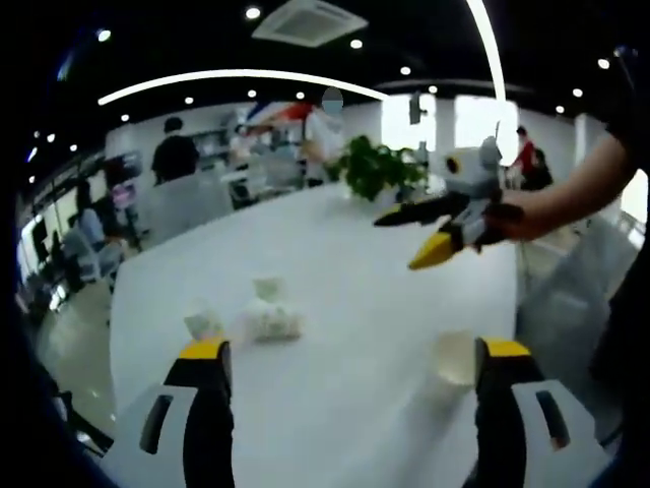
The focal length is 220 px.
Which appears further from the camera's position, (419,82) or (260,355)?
(419,82)

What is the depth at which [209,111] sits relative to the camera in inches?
127.62

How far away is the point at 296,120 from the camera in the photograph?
4.695 meters

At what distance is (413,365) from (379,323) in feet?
0.331

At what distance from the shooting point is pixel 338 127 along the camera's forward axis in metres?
1.444

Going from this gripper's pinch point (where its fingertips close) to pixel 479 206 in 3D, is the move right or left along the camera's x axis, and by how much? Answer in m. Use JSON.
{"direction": "right", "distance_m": 0.156}

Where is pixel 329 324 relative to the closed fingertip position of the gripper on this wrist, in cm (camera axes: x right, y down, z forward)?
(-3.0, 7.8, 23.6)

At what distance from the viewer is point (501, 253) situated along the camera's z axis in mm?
546

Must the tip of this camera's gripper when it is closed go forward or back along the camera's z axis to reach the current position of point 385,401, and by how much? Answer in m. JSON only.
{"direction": "forward", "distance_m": 0.106}

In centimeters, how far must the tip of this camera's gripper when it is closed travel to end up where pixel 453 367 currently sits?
12.9

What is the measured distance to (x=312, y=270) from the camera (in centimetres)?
51.2

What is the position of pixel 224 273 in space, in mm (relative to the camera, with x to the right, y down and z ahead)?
(-327, 62, 505)

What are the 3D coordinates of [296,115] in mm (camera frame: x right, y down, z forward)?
(-1341, -3458, 4660)

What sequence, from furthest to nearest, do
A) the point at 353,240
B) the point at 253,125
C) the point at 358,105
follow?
the point at 358,105
the point at 253,125
the point at 353,240

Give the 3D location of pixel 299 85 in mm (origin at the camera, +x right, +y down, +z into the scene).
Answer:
(-1272, -4242, 4299)

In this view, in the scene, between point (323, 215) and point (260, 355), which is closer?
point (260, 355)

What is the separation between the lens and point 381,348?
0.312 m

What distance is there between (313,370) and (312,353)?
0.032 meters

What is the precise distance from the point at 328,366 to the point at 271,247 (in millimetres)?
440

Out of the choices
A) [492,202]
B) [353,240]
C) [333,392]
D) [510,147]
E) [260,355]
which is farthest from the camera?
[510,147]

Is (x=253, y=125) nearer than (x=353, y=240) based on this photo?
No

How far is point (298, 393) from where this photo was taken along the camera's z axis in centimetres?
24.2

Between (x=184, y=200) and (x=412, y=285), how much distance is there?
1.055m

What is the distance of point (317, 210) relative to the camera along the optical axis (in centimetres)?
92.7

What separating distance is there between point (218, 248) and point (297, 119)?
5.333m

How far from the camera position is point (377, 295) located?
42.7cm

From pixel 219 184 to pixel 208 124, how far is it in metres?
4.103
